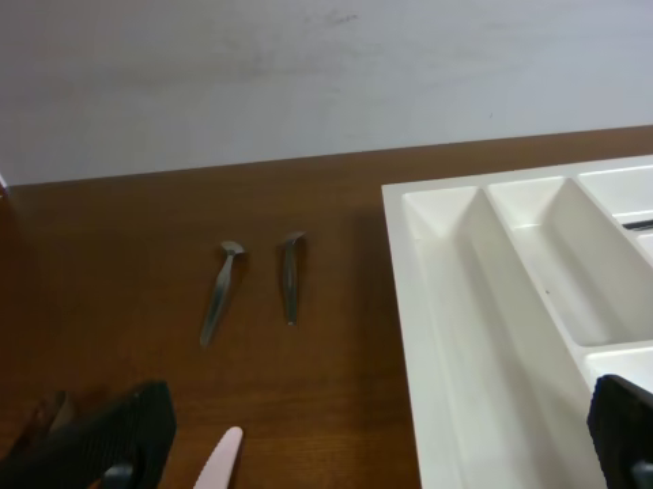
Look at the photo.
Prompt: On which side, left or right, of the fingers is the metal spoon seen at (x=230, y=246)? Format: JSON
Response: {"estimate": "left"}

